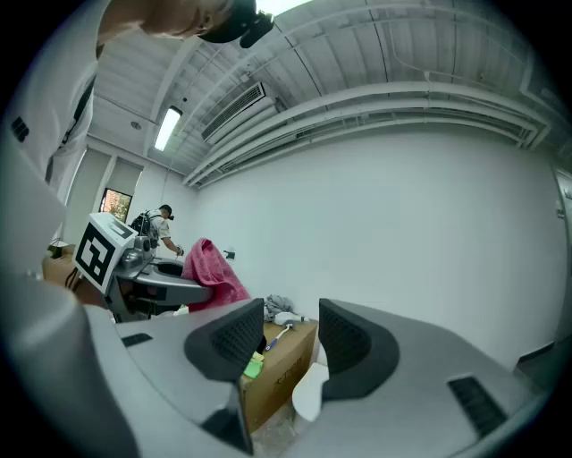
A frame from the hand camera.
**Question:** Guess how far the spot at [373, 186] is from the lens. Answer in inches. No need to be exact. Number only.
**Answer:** 42

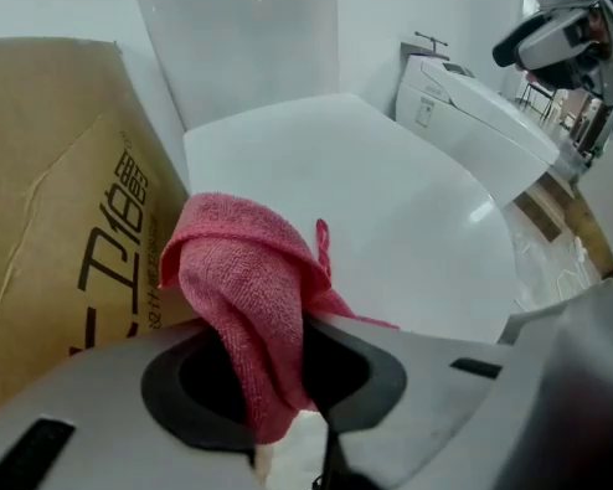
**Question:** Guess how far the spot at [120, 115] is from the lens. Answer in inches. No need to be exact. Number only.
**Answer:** 7

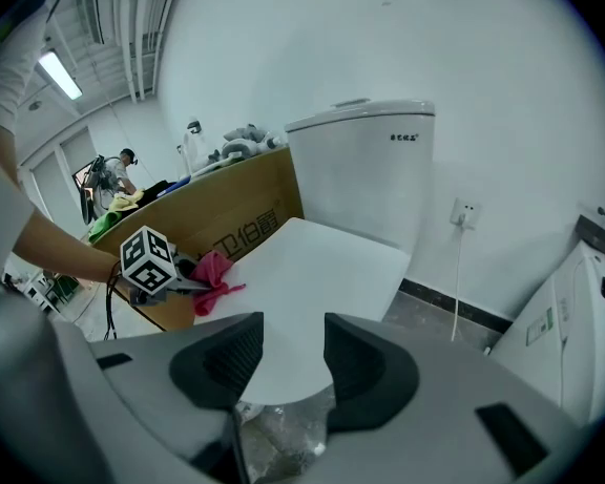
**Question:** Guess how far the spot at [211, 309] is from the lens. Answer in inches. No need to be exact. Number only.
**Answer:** 13

